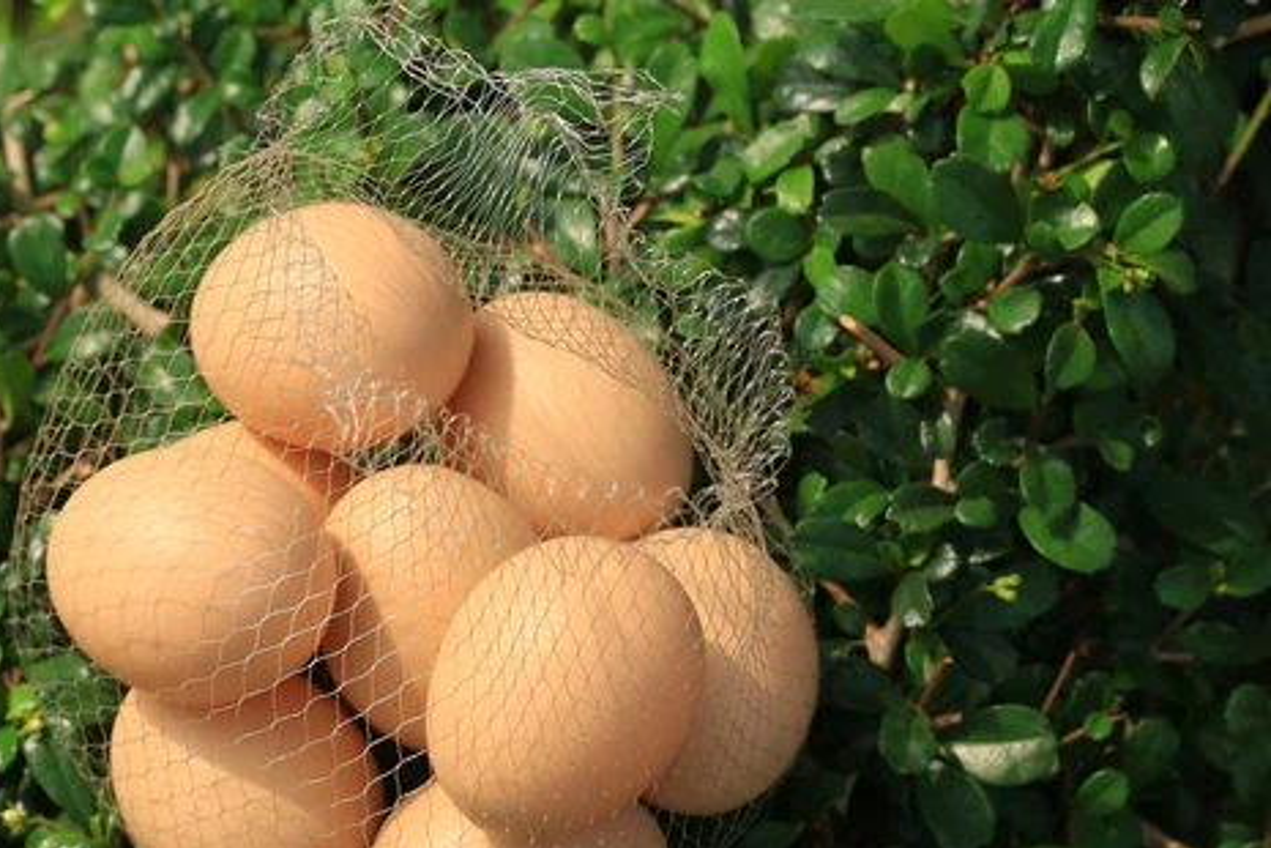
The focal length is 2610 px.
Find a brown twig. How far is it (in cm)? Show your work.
Location: (944, 463)
Opposite edges: (941, 488), (958, 389)
Apparent span = sqrt((958 - 941)^2 + (488 - 389)^2) = 100 px
Real span: about 2.2 cm
Depth = focal length * real span / apparent span = 2610 * 2.2 / 100 = 57.4 cm
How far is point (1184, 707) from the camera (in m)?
0.58
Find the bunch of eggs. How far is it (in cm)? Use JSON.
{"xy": [425, 619], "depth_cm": 49.2}
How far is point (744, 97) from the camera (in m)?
0.60
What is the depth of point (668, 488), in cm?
52.2
